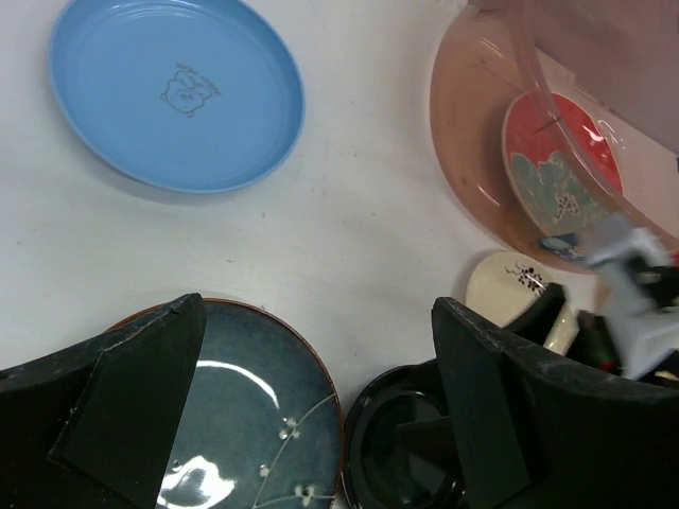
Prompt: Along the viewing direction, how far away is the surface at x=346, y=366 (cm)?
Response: 36.9 centimeters.

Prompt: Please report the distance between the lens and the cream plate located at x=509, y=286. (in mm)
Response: 466 millimeters.

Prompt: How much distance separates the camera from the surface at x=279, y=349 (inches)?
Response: 12.9 inches.

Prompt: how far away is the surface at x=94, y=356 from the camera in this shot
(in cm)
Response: 8.9 centimeters.

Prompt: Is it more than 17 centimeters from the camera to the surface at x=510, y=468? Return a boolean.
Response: False

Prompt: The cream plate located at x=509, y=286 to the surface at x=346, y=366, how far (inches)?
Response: 8.7 inches.

